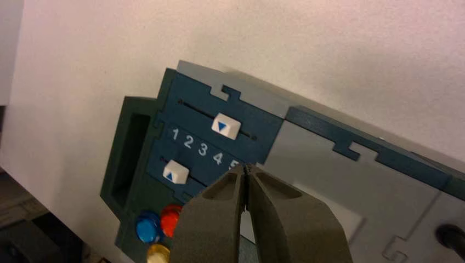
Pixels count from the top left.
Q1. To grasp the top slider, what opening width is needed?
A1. 2.0 cm.

